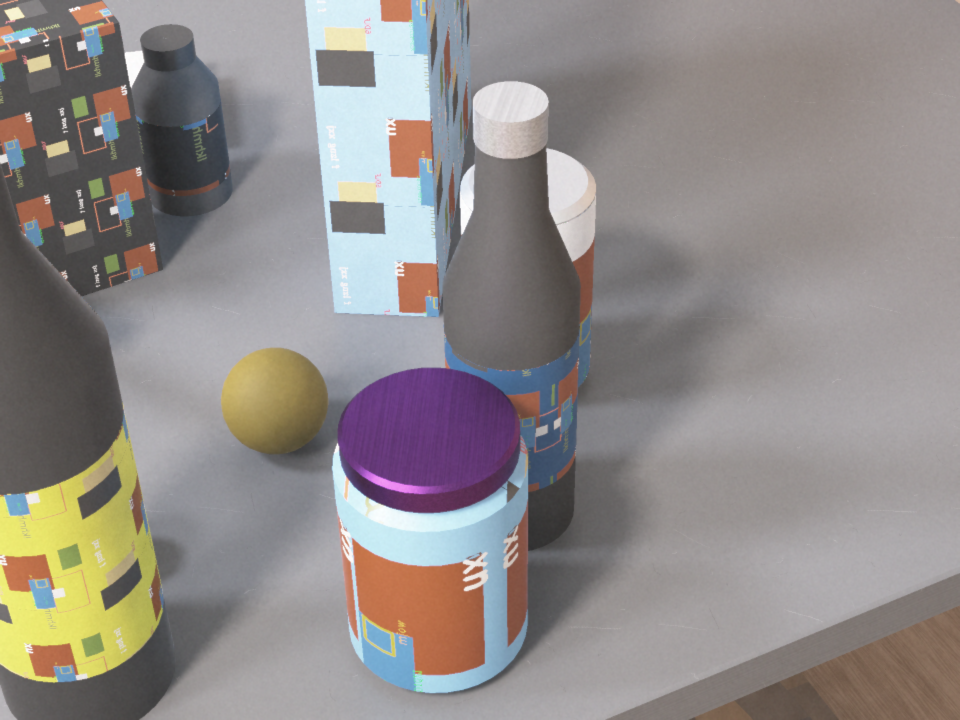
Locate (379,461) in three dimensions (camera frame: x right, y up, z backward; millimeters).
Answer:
(-40, -40, -660)

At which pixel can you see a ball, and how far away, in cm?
[274,400], 81.1 cm

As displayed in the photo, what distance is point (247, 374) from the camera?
0.817m

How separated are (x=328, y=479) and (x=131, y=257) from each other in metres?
0.203

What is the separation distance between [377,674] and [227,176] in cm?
38.4

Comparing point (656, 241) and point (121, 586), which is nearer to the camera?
point (121, 586)

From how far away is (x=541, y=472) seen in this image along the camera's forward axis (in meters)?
0.763

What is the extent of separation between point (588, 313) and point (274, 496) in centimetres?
18.3

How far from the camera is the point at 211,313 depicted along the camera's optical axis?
93.2 centimetres

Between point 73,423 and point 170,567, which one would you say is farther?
point 170,567

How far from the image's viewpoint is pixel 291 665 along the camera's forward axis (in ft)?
2.446

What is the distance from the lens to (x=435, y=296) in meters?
0.916

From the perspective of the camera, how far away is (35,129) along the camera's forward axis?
86.8 centimetres

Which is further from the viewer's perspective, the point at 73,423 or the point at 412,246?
the point at 412,246

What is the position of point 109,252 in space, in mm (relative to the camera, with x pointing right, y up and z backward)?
(-207, 60, -936)

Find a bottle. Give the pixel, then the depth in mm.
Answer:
(519,297), 698 mm

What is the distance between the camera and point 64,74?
858mm

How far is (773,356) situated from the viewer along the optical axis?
2.943 ft

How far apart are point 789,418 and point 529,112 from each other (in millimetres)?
277
